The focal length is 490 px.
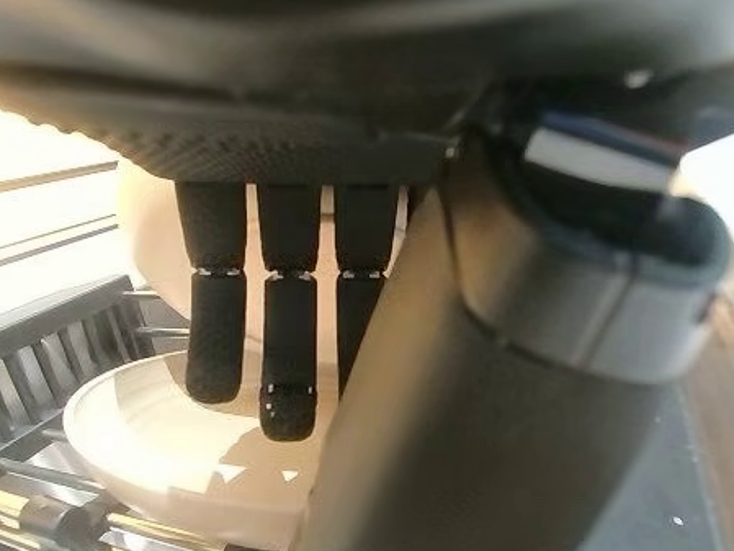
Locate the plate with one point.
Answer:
[167,461]

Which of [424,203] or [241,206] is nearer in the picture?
[424,203]

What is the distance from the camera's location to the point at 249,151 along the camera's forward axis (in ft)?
0.230

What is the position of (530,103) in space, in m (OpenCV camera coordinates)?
(0.017, -0.018, 0.055)

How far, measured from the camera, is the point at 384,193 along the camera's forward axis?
4.48 inches

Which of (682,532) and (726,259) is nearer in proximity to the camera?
(726,259)

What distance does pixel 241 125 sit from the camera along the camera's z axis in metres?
0.061

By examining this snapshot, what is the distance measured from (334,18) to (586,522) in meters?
0.063

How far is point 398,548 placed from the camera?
0.062 meters

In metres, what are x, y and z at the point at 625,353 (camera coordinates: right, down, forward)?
(0.027, 0.008, 0.053)

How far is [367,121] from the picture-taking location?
2.25 inches

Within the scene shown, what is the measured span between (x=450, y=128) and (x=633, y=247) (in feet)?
0.075

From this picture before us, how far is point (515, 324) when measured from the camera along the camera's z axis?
52 mm

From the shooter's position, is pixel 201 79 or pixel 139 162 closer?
pixel 201 79

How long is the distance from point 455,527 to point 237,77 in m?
0.058

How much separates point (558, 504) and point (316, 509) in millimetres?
33

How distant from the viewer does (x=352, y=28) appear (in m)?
0.050

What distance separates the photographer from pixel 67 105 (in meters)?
0.058
